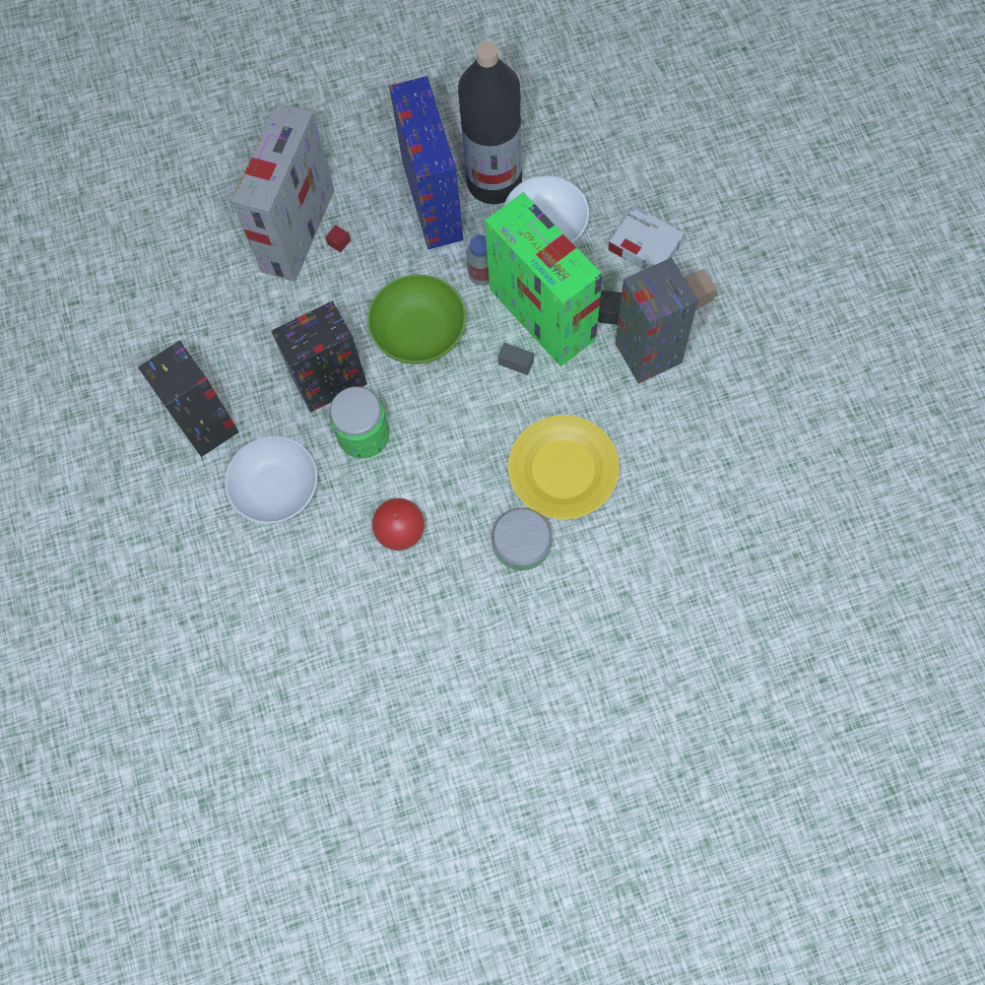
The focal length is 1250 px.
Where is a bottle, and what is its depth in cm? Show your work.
Pixel: (491, 126)
Endpoints: (461, 123), (520, 121)
Size in pixels = √((520 − 461)² + (123 − 121)²) = 59 px
True size ≈ 8.5 cm
Distance = focal length × true size ÷ size in pixels = 1250 × 8.5 ÷ 59 = 180.1 cm
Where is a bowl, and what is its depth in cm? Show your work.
Pixel: (271, 480)
Endpoints: (238, 512), (303, 447)
Size in pixels = √((303 − 238)² + (512 − 447)²) = 92 px
True size ≈ 13.2 cm
Distance = focal length × true size ÷ size in pixels = 1250 × 13.2 ÷ 92 = 179.3 cm
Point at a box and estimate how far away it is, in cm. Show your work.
Pixel: (284, 192)
Endpoints: (256, 258), (314, 120)
Size in pixels = √((314 − 256)² + (258 − 120)²) = 150 px
True size ≈ 22.1 cm
Distance = focal length × true size ÷ size in pixels = 1250 × 22.1 ÷ 150 = 184.2 cm
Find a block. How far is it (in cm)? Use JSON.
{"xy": [515, 359], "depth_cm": 184.5}
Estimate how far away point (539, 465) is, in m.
1.82
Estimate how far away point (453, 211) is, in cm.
186.5
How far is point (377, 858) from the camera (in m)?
1.65
